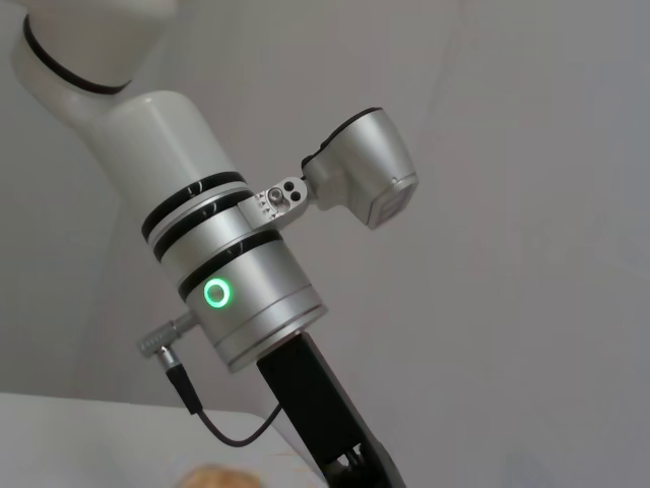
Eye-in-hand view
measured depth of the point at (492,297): 53 cm.
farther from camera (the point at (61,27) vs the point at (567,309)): The point at (567,309).
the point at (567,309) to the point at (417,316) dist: 15 cm.
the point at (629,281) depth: 44 cm.
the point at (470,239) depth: 55 cm.
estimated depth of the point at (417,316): 59 cm.
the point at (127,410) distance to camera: 67 cm.
